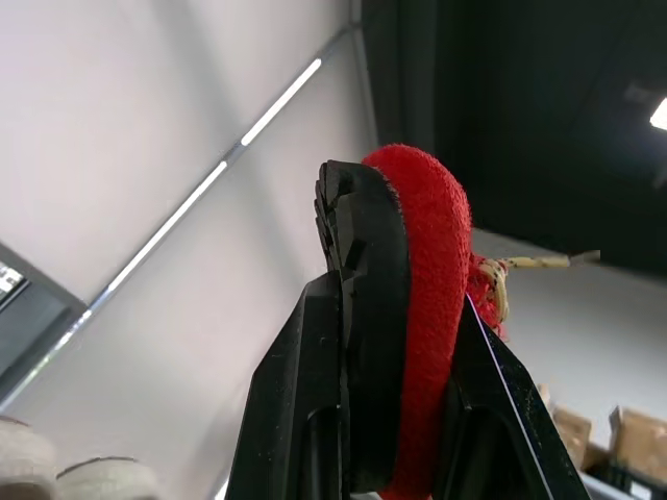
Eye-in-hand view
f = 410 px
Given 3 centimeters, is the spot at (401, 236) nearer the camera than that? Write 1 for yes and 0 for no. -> 0
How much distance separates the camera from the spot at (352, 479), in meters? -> Close to 0.066 meters.
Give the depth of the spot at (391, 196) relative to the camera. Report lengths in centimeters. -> Somewhere near 7.2 centimeters.
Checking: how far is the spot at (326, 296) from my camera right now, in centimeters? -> That's 7.8 centimeters.
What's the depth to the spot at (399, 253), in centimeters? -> 6.5 centimeters, roughly.
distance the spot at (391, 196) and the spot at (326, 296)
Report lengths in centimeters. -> roughly 2.2 centimeters
